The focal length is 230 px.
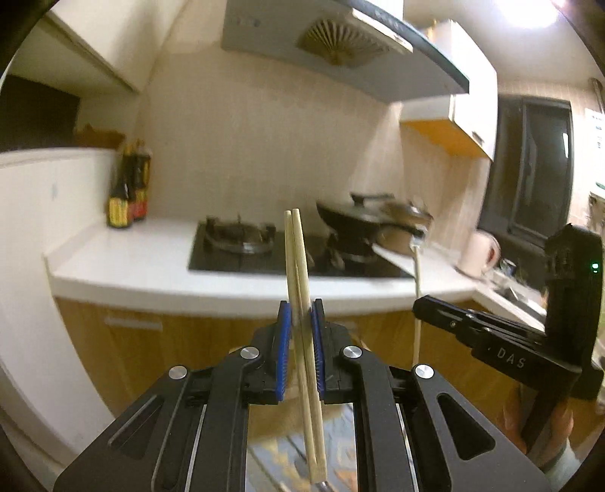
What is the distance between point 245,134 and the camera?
0.850m

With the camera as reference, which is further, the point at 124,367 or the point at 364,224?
the point at 364,224

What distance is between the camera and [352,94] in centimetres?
92.5

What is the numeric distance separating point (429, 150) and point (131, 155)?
1524mm

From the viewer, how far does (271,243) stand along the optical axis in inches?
29.60

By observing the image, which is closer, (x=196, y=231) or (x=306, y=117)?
(x=196, y=231)

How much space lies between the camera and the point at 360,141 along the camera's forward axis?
3.385 ft

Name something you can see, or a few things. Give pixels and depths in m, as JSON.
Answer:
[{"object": "lidded wok", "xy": [363, 220], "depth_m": 0.735}, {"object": "white counter", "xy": [125, 261], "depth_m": 0.426}, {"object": "stove", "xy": [242, 246], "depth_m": 0.665}]

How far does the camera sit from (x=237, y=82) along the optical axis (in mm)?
746

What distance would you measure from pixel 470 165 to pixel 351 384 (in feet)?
5.315

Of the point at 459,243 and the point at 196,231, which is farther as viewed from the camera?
the point at 459,243

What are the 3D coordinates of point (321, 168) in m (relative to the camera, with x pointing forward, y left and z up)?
(1.020, -0.090, 0.380)

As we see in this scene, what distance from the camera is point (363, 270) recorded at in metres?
0.734

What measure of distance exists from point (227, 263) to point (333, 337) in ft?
1.658

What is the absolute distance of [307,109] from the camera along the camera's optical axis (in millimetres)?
890

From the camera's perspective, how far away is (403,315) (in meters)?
0.699

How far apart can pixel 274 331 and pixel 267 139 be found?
0.949 meters

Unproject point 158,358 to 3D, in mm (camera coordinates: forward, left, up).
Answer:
(436, 344, -255)
